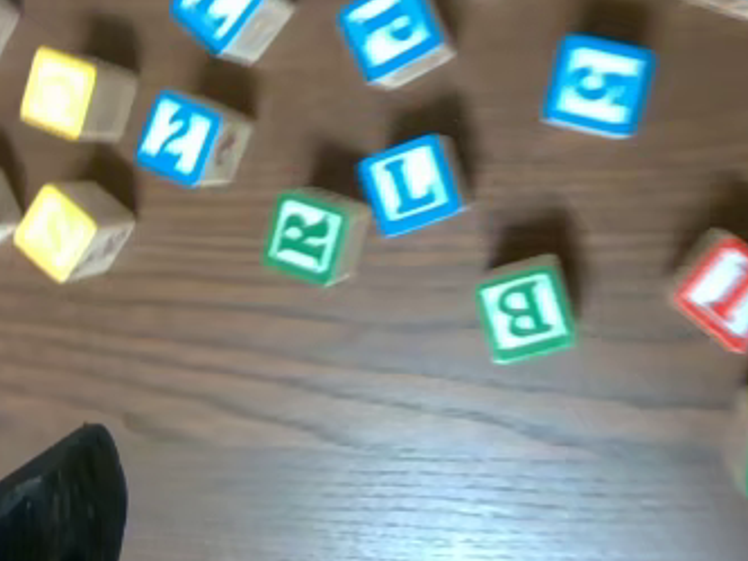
If the photo were rotated 180 degrees, which side of the cube @ (393, 32) would the green block @ (523, 305) be on, right or left?
A) left
B) right
Answer: A
Which side edge, left or right, would the green block @ (523, 305) leave the frame through if it took the longest horizontal path out?
A) left
B) right
Answer: A
